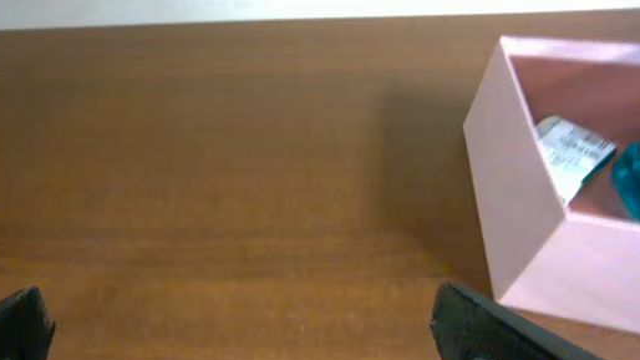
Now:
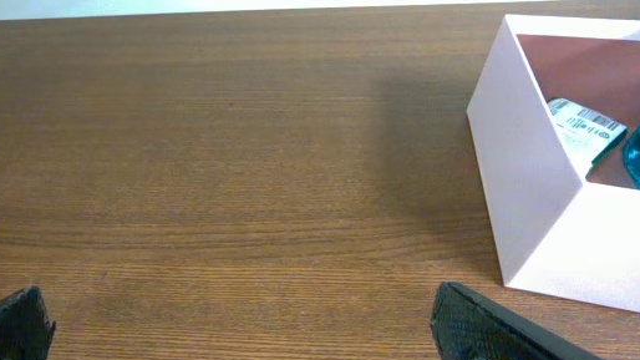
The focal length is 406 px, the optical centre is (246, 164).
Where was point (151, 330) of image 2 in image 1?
[158, 345]
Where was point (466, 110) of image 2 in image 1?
[462, 127]
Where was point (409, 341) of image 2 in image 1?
[403, 357]
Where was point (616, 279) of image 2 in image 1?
[601, 300]
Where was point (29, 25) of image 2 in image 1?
[35, 36]
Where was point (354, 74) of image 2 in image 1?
[354, 88]
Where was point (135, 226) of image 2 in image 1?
[141, 242]
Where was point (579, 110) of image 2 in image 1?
[570, 130]
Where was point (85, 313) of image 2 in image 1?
[95, 328]
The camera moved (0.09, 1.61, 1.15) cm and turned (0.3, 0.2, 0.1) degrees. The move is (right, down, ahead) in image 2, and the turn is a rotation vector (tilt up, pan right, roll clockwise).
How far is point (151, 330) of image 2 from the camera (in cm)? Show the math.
Same point in image 1: (158, 345)
Lens distortion: small
Without the rotation = (158, 345) rotated by (-0.3, -0.2, -0.1) degrees = (157, 348)
Disparity in y = 348 − 330 = 18 px
Pixels from centre = 348 − 164 = 184 px
Depth = (focal length × move down − pixels from centre × move ahead) ÷ disparity = (406 × 1.61 − 184 × 1.15) ÷ 18 = (653.66 − 211.6) ÷ 18 = 442.06 ÷ 18 = 24.6 cm
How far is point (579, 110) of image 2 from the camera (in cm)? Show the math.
Same point in image 1: (570, 130)
Lens distortion: small
Without the rotation = (570, 130) rotated by (-0.3, -0.2, -0.1) degrees = (567, 132)
Disparity in y = 132 − 110 = 22 px
Pixels from centre = 132 − 164 = -32 px
Depth = (focal length × move down − pixels from centre × move ahead) ÷ disparity = (406 × 1.61 − (-32) × 1.15) ÷ 22 = (653.66 − (-36.8)) ÷ 22 = 690.46 ÷ 22 = 31.4 cm
